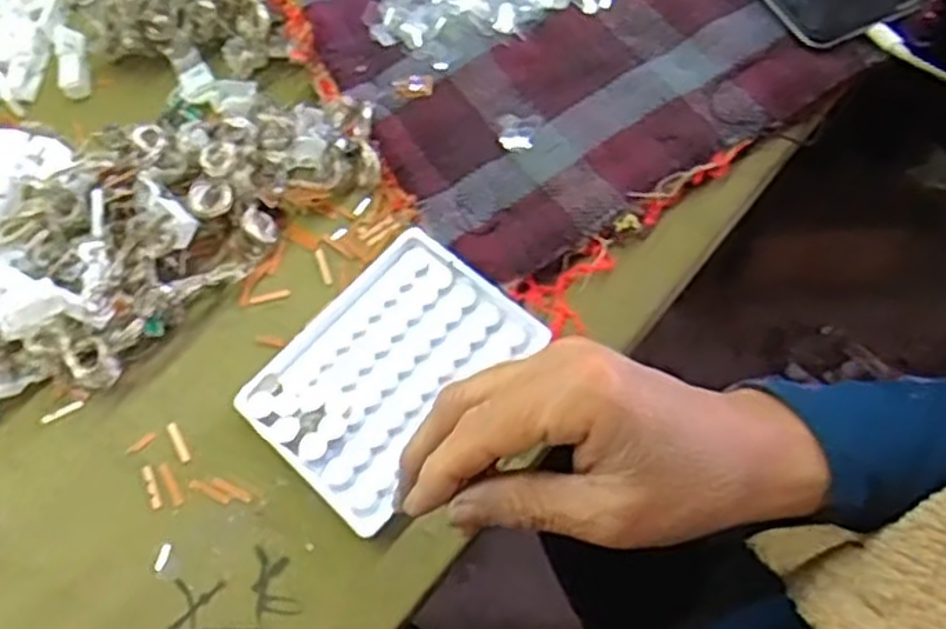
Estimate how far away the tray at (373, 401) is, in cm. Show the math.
Opposite edges: (296, 472), (488, 280)
Real size ≈ 13.3 cm
Apparent size = √((488 - 296)² + (472 - 280)²) = 272 px
Focal length ≈ 840 px
Distance = focal length × real size / apparent size = 840 × 13.3 / 272 = 41.1 cm
